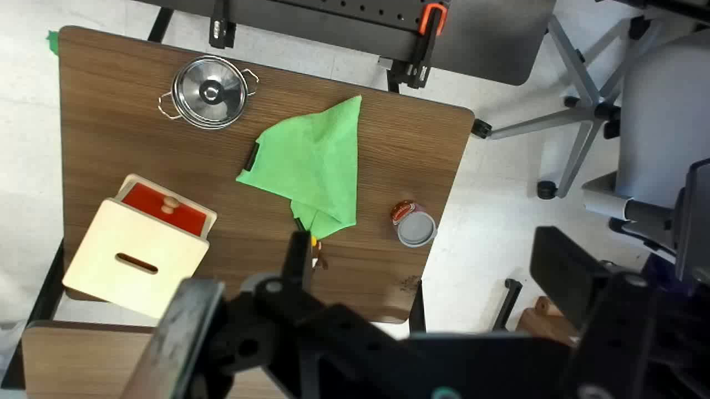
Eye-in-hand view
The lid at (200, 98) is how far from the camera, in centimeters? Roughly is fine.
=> 56 cm
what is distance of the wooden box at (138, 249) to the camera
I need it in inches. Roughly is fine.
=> 22 in
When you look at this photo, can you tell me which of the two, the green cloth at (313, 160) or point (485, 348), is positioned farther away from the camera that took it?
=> the green cloth at (313, 160)
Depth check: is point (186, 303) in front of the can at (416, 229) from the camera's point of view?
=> yes
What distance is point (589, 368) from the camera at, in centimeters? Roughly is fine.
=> 8 cm
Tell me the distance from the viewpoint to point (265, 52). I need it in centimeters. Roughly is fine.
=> 117 cm
